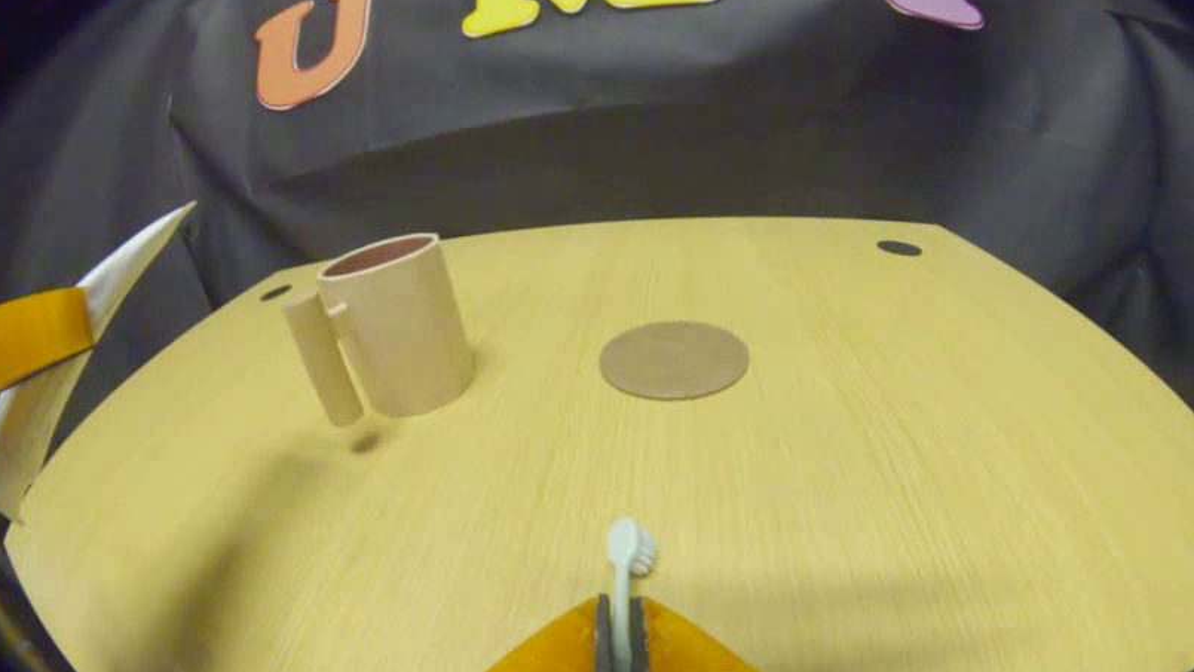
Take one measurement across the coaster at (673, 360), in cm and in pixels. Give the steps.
True size: about 9.5 cm
Opposite edges: (600, 360), (750, 360)
Apparent size = 750 - 600 = 150 px
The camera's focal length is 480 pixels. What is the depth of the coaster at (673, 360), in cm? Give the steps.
Depth = focal length * true size / apparent size = 480 * 9.5 / 150 = 30.4 cm
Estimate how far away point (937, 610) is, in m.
0.132
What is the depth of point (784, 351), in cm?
29.7
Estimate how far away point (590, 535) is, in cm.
18.5
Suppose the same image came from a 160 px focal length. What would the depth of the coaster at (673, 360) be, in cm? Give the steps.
Depth = focal length * true size / apparent size = 160 * 9.5 / 150 = 10.1 cm
